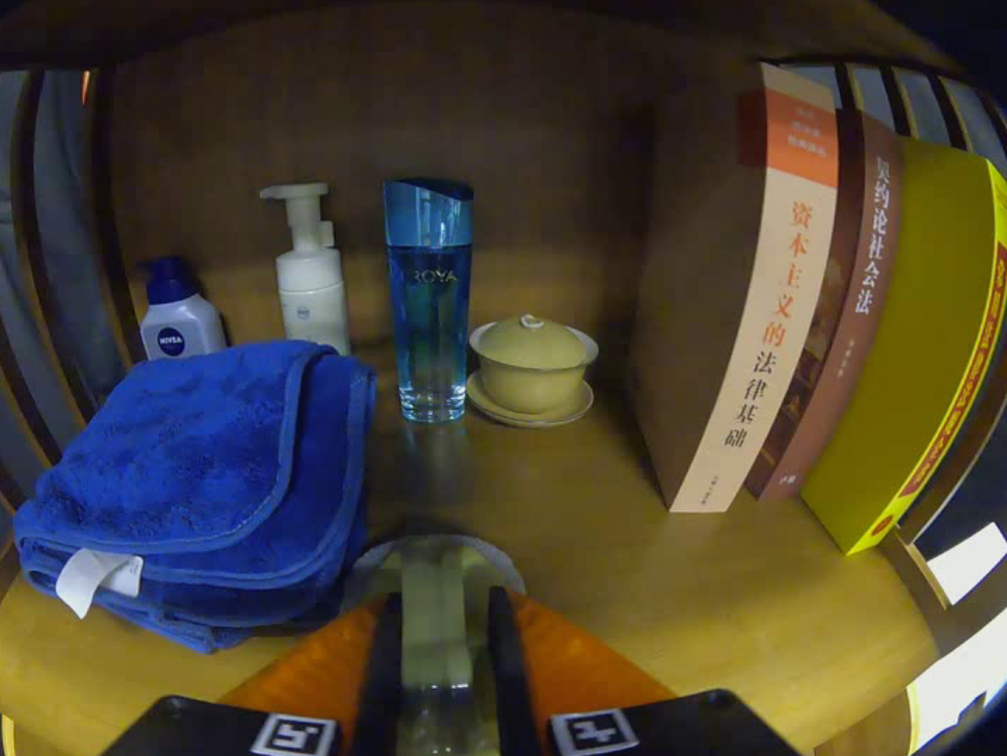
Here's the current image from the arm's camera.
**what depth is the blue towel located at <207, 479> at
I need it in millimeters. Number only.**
178

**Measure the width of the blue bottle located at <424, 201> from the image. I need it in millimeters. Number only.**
47

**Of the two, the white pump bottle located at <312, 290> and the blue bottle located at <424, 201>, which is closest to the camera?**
blue bottle

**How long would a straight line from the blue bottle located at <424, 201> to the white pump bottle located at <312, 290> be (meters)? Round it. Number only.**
0.11

